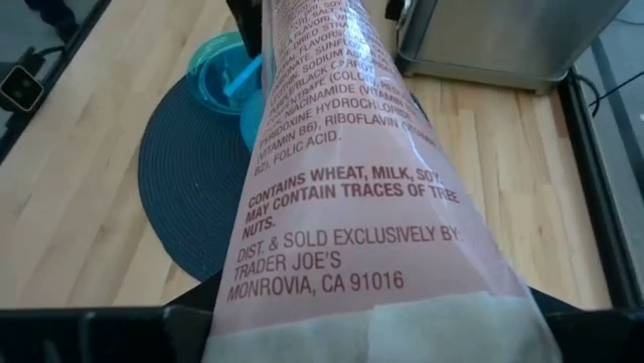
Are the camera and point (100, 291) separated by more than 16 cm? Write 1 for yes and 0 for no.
1
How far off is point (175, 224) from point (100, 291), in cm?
About 9.9 cm
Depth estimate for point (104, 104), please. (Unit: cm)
About 44.8 cm
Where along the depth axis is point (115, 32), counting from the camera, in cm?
About 51.4 cm
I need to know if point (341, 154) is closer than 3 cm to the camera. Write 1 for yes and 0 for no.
0
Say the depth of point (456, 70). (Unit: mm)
About 460 mm
